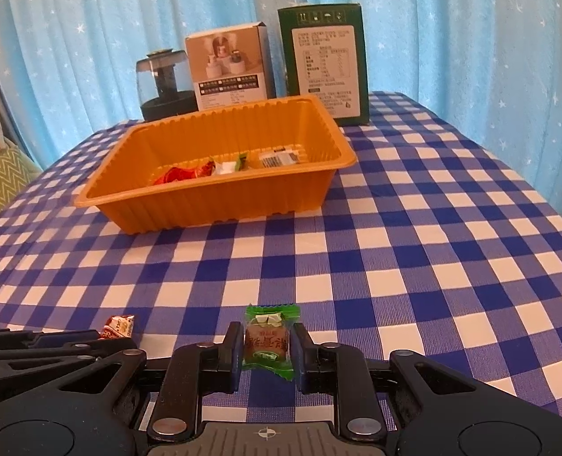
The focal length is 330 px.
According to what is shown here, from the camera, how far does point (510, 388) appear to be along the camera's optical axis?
15.4 cm

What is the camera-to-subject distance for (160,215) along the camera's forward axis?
1.045 ft

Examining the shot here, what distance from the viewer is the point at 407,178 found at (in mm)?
374

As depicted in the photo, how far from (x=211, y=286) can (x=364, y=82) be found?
40.4 centimetres

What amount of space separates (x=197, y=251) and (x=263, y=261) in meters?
0.07

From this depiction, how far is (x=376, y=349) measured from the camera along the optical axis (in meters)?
0.20

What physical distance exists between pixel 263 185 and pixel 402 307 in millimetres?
160

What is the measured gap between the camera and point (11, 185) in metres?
0.98

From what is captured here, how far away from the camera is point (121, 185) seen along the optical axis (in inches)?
14.42

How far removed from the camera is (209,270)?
0.28m

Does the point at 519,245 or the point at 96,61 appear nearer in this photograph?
the point at 519,245

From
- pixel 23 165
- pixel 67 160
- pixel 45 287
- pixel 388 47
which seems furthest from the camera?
pixel 23 165

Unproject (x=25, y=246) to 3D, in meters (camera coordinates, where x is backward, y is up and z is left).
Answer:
(-0.349, -0.019, 0.340)

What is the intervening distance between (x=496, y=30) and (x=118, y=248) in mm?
900

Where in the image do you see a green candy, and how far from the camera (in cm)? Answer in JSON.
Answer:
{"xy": [268, 341], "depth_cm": 13.4}

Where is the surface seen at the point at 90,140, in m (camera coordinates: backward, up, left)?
(-0.719, 0.230, 0.475)

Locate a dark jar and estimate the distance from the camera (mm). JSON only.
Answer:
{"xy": [164, 84], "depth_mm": 620}

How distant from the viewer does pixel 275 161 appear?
386 millimetres

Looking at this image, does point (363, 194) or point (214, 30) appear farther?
point (214, 30)
